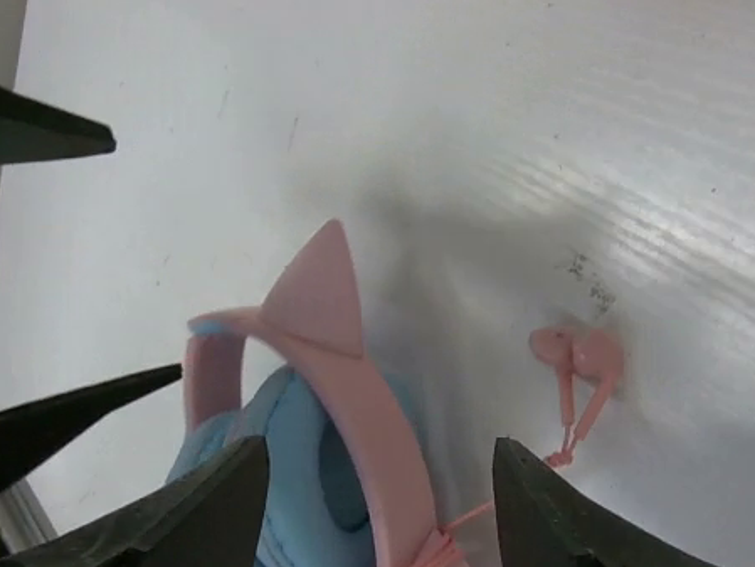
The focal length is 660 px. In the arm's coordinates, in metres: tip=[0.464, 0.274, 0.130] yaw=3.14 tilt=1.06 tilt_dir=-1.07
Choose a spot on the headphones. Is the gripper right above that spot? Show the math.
Headphones: at (305, 492)
Spot straight below the gripper: (585, 424)
Gap right in the picture ~ -0.074 m
Gap up in the picture ~ -0.024 m
Picture right, in the arm's axes = (cos(yaw), sin(yaw)) = (cos(3.14), sin(3.14)) = (-1.000, 0.002)
Picture up, in the arm's axes = (-sin(yaw), cos(yaw)) = (-0.002, -1.000)
Move = gap right * picture right + gap up * picture up = -0.074 * (-1.000, 0.002) + (-0.024) * (-0.002, -1.000) = (0.074, 0.024) m
Target = tip + move = (0.464, 0.274) + (0.074, 0.024) = (0.538, 0.298) m
Distance to move = sqrt(0.074**2 + 0.024**2) = 0.078 m
Lined up (within 0.02 m)? 0.078 >= 0.02, so no
